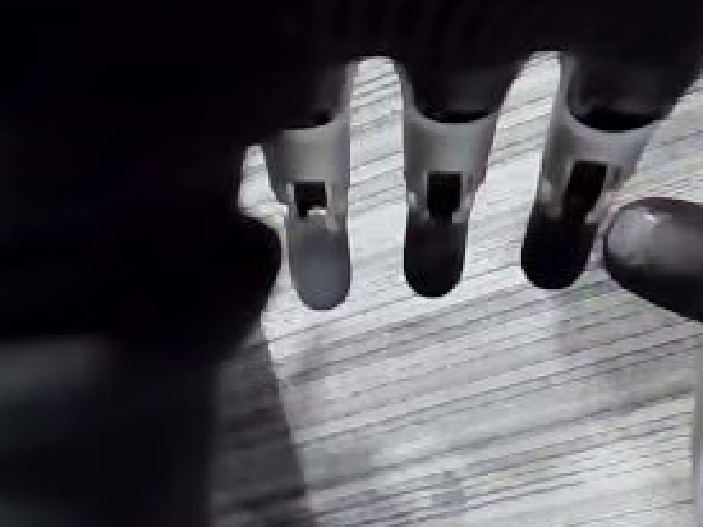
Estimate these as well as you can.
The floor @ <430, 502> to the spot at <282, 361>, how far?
They're about 15.9cm apart.
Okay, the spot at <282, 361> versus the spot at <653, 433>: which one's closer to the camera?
The spot at <653, 433> is nearer.
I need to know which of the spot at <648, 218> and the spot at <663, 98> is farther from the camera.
The spot at <648, 218> sits farther back.
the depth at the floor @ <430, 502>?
I'd estimate 56.7cm.
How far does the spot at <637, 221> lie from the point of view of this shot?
Close to 52.0cm.
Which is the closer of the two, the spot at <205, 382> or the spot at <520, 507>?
The spot at <205, 382> is closer to the camera.
